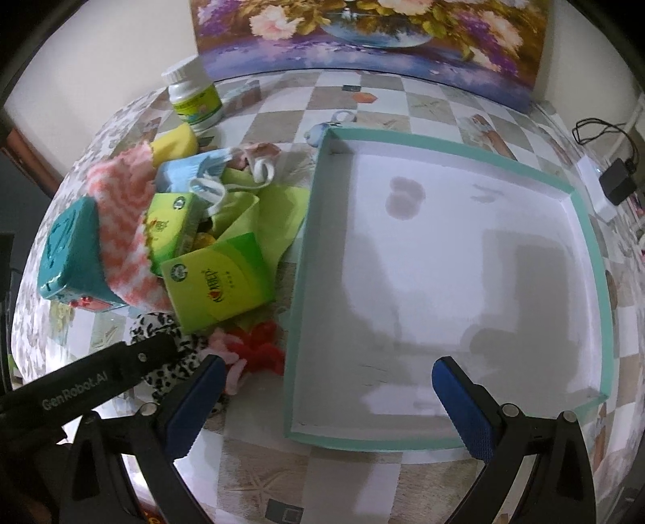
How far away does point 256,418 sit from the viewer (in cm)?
14.6

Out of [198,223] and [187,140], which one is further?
[187,140]

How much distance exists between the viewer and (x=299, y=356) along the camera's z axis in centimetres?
15.7

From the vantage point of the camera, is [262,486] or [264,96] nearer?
[262,486]

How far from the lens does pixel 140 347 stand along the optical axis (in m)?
0.108

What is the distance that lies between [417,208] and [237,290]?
0.494ft

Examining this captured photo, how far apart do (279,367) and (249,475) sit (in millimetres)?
91

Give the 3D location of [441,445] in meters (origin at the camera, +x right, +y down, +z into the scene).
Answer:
(0.068, 0.096, 0.112)

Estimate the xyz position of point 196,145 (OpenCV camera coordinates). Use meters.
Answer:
(-0.149, -0.159, 0.222)

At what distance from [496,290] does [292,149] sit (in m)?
0.228

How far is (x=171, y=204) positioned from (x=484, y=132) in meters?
0.350

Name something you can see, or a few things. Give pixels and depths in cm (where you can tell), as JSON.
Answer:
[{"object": "flower painting", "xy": [363, 36]}, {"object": "white tray", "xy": [442, 145], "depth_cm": 18.2}, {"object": "red-pink scrunchie", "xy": [258, 350], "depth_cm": 13.6}, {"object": "yellow sponge", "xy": [173, 145], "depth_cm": 20.5}, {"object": "green cloth", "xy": [274, 213], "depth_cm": 19.6}, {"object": "white-capped bottle", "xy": [195, 96], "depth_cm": 20.2}]

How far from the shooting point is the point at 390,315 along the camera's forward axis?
16.2 cm

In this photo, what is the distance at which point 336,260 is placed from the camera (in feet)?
0.579

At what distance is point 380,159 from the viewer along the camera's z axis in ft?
0.675

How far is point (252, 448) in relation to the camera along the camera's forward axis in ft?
0.450

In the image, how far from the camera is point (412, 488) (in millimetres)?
119

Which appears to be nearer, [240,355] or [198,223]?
[240,355]
